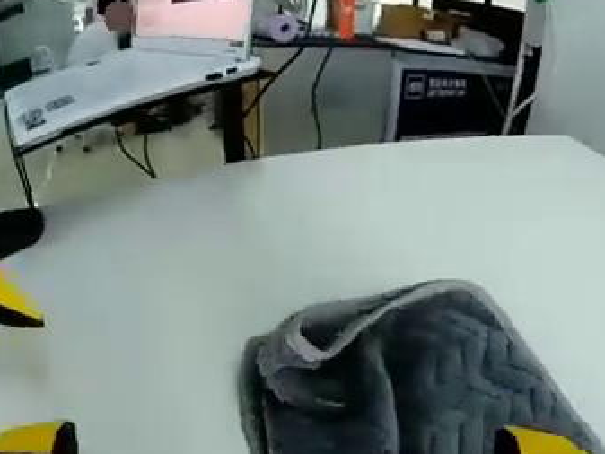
1. Compare the depth of the point at <248, 0> and the point at <291, 31>. Which is farther?
The point at <291, 31> sits farther back.
2. Compare the depth of the point at <273, 196> and the point at <464, 36>. Which is farther?
The point at <464, 36> sits farther back.
3. Compare the depth of the point at <130, 203> and the point at <131, 368>. Which is farther?
The point at <130, 203> sits farther back.
4. I want to know how far the point at <464, 36> is from the point at <291, 31>.
Close to 1.269 m.
5. Roughly how far is the point at <273, 196> from the point at <130, 203> in the actual scene?
I'd say 0.166 m.
6. How much distance separates the camera from the point at <277, 43>?
Looks like 1.556 m.
